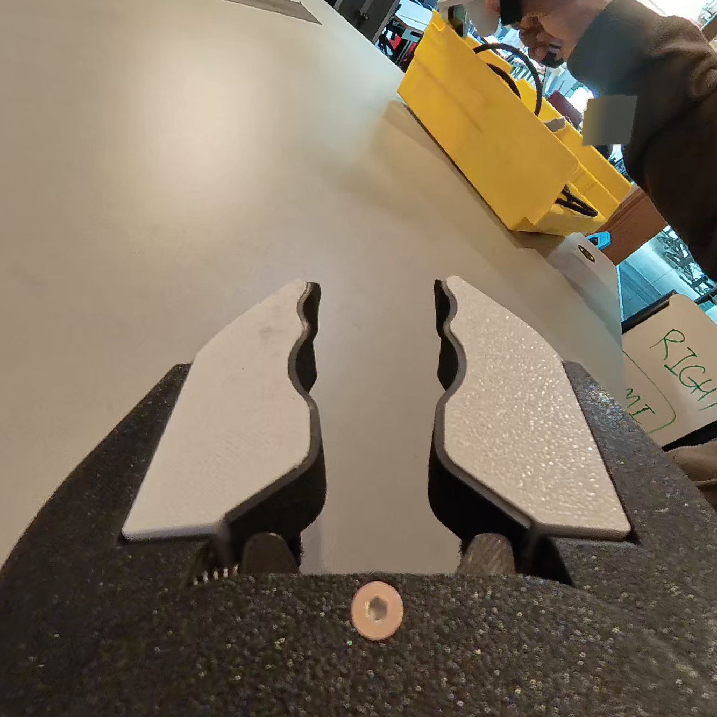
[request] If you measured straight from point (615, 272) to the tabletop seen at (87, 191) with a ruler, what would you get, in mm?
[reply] 682 mm
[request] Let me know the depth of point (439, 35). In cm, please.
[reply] 47.2 cm
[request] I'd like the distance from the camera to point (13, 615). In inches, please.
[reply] 2.3 in
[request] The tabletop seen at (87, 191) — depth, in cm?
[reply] 20.1 cm
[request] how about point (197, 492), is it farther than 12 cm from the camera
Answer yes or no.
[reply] no
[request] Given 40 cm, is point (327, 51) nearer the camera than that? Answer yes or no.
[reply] no
